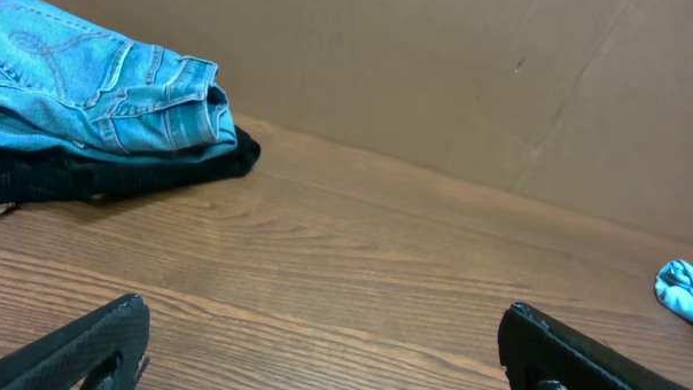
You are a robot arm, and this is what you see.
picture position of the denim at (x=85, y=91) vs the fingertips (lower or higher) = higher
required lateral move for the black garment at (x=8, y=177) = left
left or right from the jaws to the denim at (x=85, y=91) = left
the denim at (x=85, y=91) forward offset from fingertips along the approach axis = 31.4 cm
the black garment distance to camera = 29.3 cm
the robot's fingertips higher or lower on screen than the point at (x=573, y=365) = higher
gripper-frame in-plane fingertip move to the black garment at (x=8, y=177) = left 25.3 cm; down 5.1 cm
